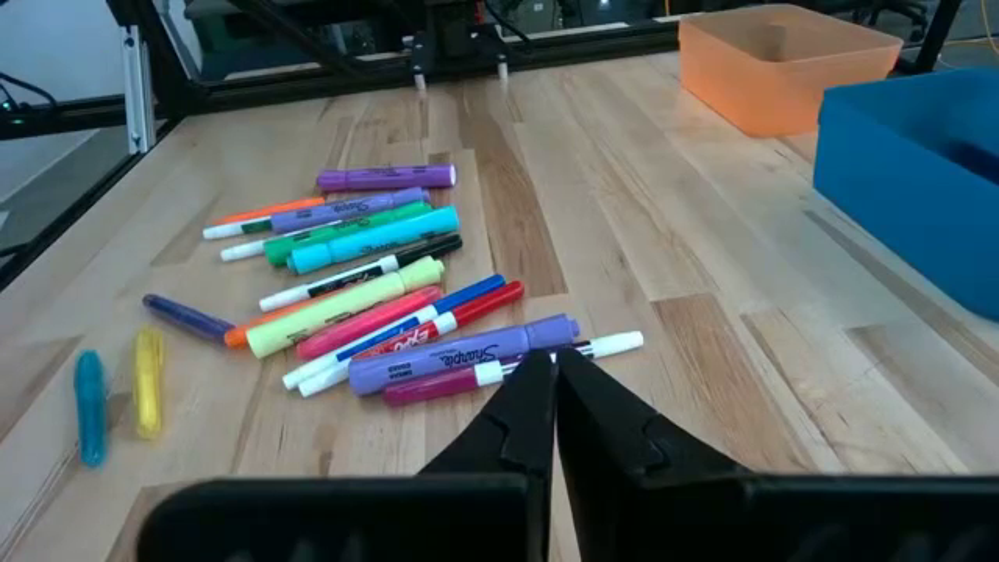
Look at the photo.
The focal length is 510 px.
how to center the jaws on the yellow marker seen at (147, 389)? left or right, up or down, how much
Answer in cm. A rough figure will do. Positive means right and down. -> -21, +10
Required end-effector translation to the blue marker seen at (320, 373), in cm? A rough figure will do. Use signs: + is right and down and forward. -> -11, +9, +14
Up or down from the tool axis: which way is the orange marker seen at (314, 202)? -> down
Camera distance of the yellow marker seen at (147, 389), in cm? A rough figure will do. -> 27
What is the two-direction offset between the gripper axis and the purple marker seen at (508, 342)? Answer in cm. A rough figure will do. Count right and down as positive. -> -1, +7
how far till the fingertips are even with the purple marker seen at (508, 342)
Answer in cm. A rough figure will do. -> 14
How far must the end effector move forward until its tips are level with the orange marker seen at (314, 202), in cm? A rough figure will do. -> 32
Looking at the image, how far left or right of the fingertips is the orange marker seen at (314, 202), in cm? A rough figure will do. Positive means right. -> -17
